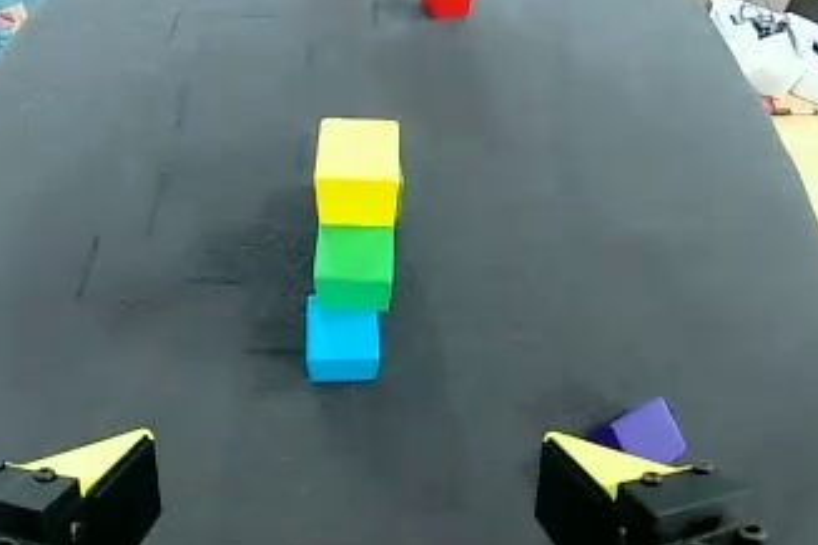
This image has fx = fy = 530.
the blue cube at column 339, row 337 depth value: 0.219 m
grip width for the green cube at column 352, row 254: 0.030 m
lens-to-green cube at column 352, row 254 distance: 0.205 m
